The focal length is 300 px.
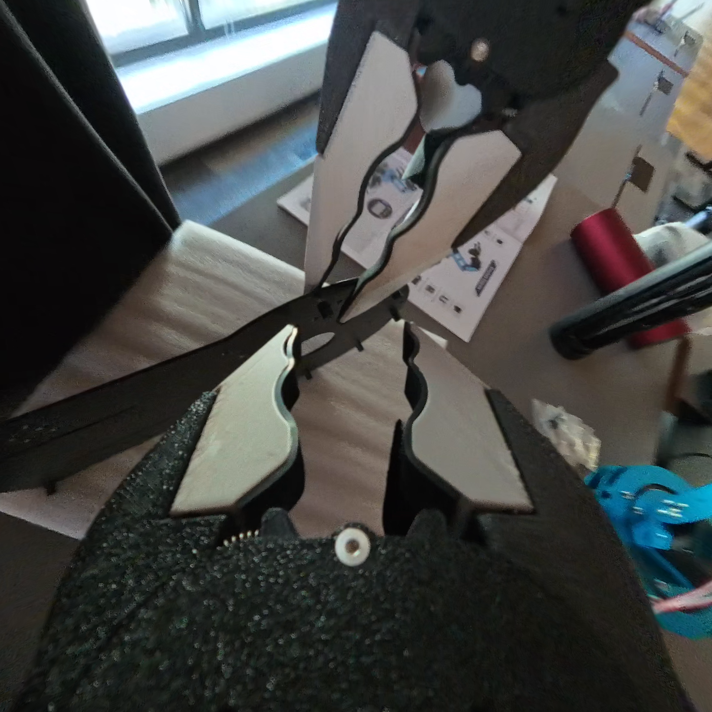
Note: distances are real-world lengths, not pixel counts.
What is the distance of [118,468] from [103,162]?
220 mm

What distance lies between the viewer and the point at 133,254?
265 mm

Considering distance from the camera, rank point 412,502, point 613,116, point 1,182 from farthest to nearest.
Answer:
point 613,116, point 1,182, point 412,502

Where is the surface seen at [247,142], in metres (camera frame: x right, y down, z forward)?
(-0.670, -1.315, 1.844)

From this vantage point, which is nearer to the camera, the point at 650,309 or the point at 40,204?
the point at 40,204

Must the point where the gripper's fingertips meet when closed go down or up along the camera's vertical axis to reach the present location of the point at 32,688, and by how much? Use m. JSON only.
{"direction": "down", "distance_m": 0.060}

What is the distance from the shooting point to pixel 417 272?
13.9cm

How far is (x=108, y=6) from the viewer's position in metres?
1.31

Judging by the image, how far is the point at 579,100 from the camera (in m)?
0.10

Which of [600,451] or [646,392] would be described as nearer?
[600,451]

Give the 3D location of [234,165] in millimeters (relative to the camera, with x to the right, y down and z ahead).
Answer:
(-711, -1117, 1755)

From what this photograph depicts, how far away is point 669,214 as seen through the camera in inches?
106.43

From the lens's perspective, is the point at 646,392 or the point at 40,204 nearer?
the point at 40,204

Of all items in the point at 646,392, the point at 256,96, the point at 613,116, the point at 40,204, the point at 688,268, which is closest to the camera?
the point at 40,204

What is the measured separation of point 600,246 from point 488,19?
46.0 centimetres

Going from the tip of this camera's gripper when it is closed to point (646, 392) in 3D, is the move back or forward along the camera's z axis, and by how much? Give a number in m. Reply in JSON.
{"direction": "forward", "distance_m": 0.247}

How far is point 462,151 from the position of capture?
11.4 cm

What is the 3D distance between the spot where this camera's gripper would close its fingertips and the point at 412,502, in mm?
93

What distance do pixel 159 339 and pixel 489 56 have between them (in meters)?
0.29

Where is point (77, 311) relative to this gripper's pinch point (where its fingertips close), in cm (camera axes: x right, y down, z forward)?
(-22.5, -2.1, 9.0)

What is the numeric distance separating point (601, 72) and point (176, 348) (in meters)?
0.31

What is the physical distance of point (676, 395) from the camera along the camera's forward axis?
41.1 cm

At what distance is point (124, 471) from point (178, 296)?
0.15 metres

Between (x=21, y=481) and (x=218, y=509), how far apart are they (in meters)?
0.21

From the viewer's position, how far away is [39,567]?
0.653 feet

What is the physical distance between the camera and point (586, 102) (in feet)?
0.34

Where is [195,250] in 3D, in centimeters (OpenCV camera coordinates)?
(-16.4, -10.8, 30.6)
